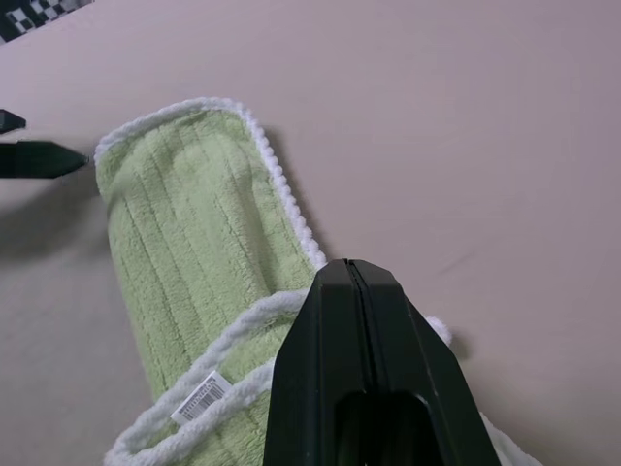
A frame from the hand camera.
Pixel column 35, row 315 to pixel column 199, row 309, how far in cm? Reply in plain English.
roughly 12.2 centimetres

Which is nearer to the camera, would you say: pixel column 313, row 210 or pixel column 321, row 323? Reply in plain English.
Pixel column 321, row 323, I think.

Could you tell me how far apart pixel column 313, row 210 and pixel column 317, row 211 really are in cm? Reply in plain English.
Looks like 0.2 centimetres.

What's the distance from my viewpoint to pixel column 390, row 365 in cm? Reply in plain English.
About 6.1 centimetres.

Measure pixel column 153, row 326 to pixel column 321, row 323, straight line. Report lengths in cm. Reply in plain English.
approx 14.2 centimetres

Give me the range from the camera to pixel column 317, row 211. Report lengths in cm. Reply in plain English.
21.5 centimetres, roughly.

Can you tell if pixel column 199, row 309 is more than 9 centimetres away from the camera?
Yes.

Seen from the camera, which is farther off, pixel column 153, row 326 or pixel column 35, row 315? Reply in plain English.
Pixel column 35, row 315 is further.

